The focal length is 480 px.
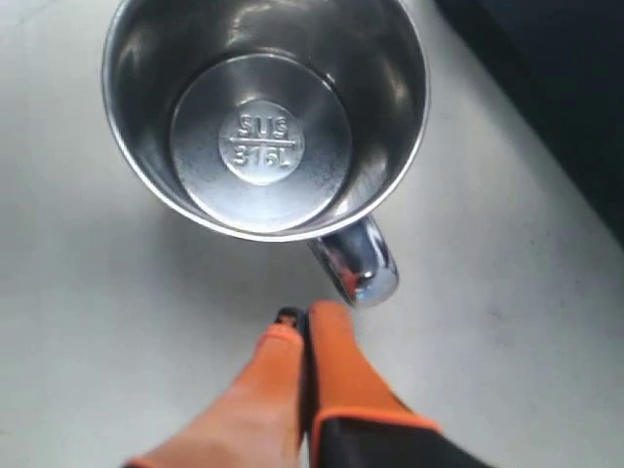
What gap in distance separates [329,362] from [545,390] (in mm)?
158

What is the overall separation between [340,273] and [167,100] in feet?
0.336

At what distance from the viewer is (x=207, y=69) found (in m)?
0.198

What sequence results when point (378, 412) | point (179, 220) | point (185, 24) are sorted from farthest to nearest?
point (179, 220) > point (185, 24) > point (378, 412)

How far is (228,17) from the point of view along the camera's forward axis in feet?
0.546

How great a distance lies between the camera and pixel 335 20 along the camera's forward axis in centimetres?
16.0

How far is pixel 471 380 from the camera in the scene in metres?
0.201

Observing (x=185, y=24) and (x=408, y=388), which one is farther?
(x=408, y=388)

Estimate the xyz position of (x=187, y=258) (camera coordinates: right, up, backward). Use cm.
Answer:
(-4.9, -1.8, -19.2)

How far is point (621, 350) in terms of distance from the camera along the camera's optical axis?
21.0cm

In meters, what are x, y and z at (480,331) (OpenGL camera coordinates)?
(0.071, -0.049, -0.203)

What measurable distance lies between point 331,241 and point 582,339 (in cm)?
14.2

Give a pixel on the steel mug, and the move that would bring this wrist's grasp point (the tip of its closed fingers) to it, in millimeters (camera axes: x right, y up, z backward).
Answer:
(263,136), offset (-19, 64, -80)

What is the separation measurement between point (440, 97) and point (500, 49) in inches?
1.18

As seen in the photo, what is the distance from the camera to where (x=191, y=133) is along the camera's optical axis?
0.197 meters

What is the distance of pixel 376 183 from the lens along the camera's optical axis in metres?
0.145

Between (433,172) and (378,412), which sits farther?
(433,172)

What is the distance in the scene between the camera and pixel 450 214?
0.207 meters
